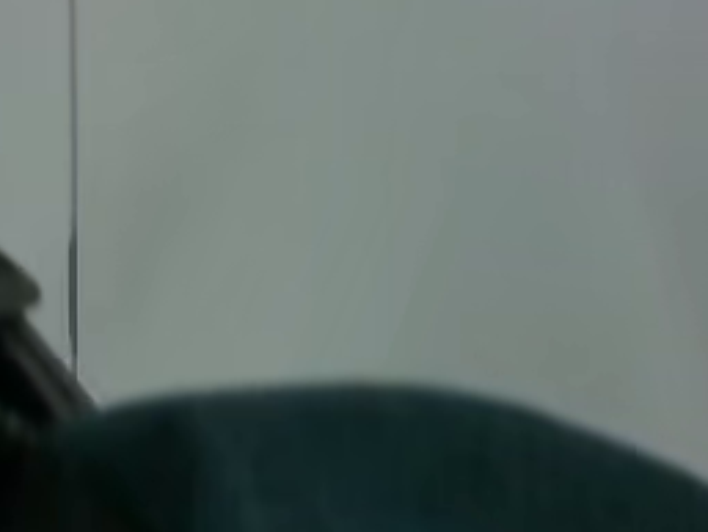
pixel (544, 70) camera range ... 15.6 in
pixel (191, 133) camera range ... 21.4 in
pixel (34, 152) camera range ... 25.5 in
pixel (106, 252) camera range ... 24.0 in
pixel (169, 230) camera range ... 22.3 in
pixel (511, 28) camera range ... 16.0 in
